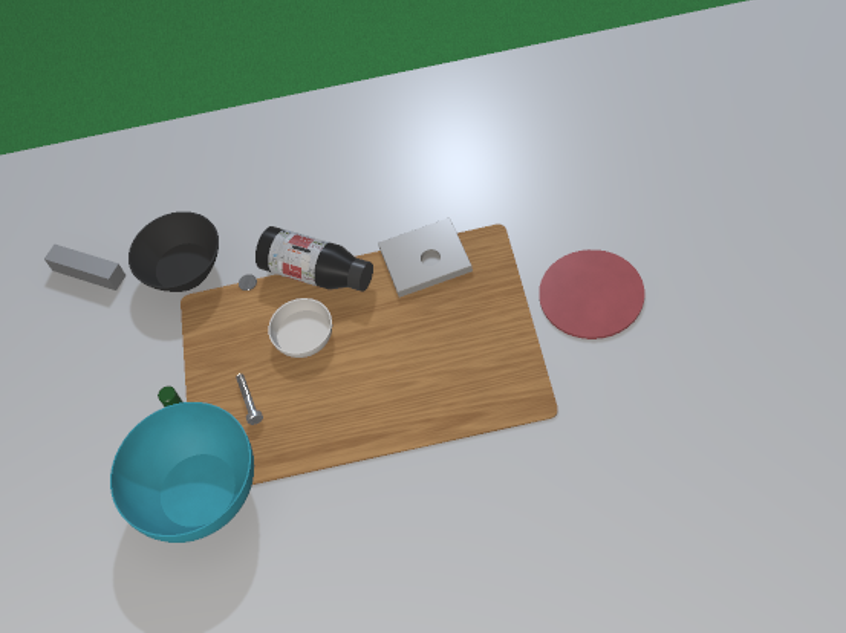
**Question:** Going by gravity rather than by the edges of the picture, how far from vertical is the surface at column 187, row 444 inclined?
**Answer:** 47 deg.

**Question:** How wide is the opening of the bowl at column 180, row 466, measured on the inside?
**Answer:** 4.8 inches.

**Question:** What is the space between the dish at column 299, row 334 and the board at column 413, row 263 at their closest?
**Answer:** 2.7 inches.

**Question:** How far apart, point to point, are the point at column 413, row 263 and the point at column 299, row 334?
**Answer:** 5.2 inches.

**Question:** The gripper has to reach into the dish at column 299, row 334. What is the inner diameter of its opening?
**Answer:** 2.3 inches.

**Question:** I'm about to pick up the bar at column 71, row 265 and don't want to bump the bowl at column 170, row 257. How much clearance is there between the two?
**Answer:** 0.8 inches.

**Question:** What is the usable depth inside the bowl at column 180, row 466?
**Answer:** 2.0 inches.

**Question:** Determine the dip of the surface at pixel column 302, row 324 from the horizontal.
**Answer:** 0 deg.

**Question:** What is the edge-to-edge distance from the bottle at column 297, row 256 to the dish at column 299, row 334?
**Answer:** 0.6 inches.

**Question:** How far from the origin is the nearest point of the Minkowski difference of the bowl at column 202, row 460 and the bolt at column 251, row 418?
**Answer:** 0.9 inches.

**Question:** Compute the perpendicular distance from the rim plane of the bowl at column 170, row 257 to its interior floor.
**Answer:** 1.2 inches.

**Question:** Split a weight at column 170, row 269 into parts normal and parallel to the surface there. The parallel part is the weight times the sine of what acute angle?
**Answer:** 0 deg.

